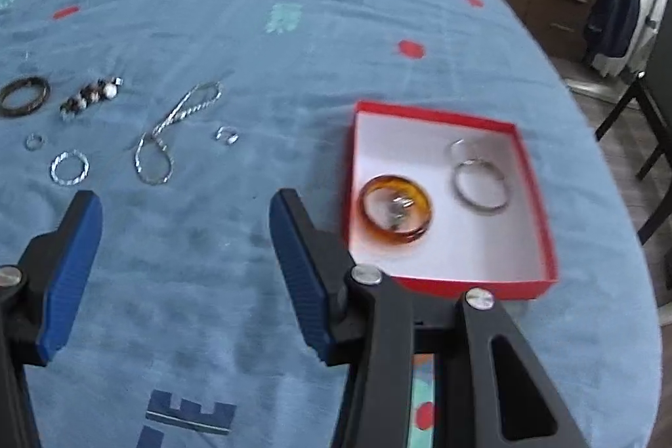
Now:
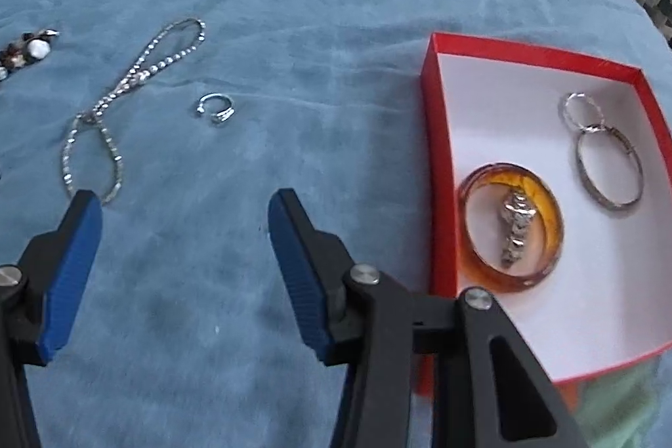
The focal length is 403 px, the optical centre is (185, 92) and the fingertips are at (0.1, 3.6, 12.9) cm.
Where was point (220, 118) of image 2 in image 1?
[229, 141]
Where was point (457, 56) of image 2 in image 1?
[372, 115]
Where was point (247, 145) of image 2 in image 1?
[244, 156]
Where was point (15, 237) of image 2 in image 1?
[106, 203]
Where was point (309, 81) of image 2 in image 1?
[282, 124]
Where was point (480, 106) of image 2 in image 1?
[386, 144]
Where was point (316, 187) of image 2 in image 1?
[281, 179]
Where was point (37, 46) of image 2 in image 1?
[110, 89]
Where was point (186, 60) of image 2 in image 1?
[209, 108]
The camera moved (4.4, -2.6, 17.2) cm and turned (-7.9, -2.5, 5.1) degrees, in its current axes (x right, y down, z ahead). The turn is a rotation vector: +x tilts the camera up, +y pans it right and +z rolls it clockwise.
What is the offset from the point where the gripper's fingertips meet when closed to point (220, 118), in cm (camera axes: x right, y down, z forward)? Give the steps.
Same point in image 1: (229, 141)
Lens distortion: small
Corrected for the turn = (229, 141) rotated by (7.9, 2.5, -5.1) degrees = (248, 81)
Shift in y = 81 - 118 = -37 px
Pixels from centre = 81 - 92 = -11 px
Depth = (focal length × move down - pixels from centre × move ahead) / shift = (403 × (-2.6) - (-11) × 17.2) / (-37) = (-1047.8 - (-189.2)) / (-37) = -858.6 / (-37) = 23.2 cm
Right of the camera = (x - centre x) × depth / focal length = (220 - 185) × 23.2 / 403 = 2.0 cm
Down from the camera = (y - centre y) × depth / focal length = (118 - 92) × 23.2 / 403 = 1.5 cm
Offset = (right, down, depth) - fingertips = (2.0, 1.5, 23.2) - (0.1, 3.6, 12.9) = (1.9, -2.1, 10.3) cm
Between the fingers? no
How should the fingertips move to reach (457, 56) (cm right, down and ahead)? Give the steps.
Same point in image 1: (372, 115)
Lens distortion: too large to triangulate
Depth by eye ≈ 21.5 cm
Right of the camera ≈ 17.5 cm
Down from the camera ≈ -2.3 cm
Offset = (right, down, depth) - fingertips = (17.5, -2.3, 21.5) - (0.1, 3.6, 12.9) = (17.4, -5.9, 8.6) cm
Between the fingers? no
